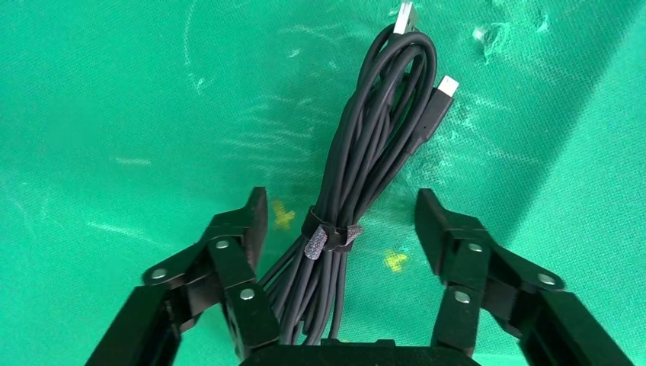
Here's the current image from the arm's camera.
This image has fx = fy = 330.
Depth reading at the spot at pixel (521,107)?
14.7 centimetres.
what is distance of the spot at pixel (22,120) to the camera
17.1 centimetres.
So how far away from us is the spot at pixel (458,33) in this picture?
14.2 centimetres.
What's the distance from my viewpoint to the spot at pixel (126,117)?
16.6 centimetres.
Tell me the distance from the viewpoint to the spot at pixel (346,178).
14.5 centimetres.
Find the depth of the spot at pixel (507,281).
10.9 centimetres.
